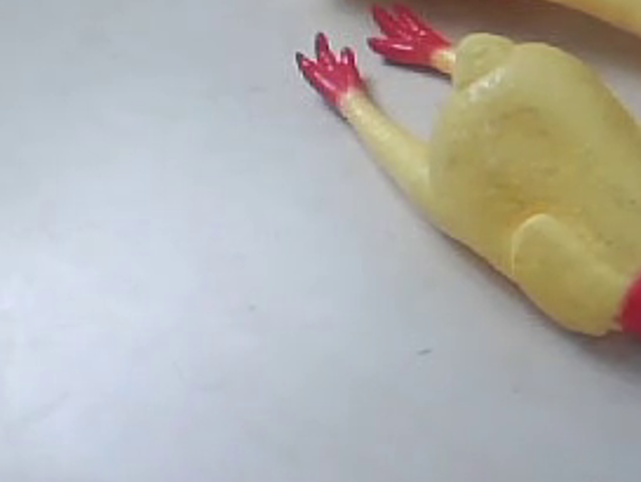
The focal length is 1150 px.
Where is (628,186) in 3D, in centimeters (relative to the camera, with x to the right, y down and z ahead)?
(10.8, -1.9, 39.9)

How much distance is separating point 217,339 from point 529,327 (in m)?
0.13

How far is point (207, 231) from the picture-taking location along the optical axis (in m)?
0.51

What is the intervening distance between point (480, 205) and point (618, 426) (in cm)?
9.6

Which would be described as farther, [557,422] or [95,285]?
[95,285]

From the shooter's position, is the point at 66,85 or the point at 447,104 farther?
the point at 66,85

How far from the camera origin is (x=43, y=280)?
511 millimetres

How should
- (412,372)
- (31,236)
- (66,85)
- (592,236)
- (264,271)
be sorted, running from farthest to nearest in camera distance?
(66,85) → (31,236) → (264,271) → (412,372) → (592,236)

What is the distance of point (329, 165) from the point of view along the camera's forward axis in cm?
51.6

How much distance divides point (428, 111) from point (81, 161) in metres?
0.16

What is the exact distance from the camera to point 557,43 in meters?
0.53

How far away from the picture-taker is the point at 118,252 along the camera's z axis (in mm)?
511

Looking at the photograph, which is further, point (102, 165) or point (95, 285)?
point (102, 165)

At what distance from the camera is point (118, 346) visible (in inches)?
18.86

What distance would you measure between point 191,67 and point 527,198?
221mm

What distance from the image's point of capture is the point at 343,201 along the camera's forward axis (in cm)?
50.2

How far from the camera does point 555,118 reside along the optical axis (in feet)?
1.35

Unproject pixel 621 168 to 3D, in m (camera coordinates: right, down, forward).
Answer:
(0.106, -0.026, 0.402)

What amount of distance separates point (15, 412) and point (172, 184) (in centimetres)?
12.3

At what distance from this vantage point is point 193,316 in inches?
18.89

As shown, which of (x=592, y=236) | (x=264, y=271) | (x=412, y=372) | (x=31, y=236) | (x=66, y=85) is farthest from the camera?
(x=66, y=85)

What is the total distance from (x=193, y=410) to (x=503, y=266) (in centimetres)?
13.1

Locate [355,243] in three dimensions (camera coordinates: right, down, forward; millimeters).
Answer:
(15, 1, 485)
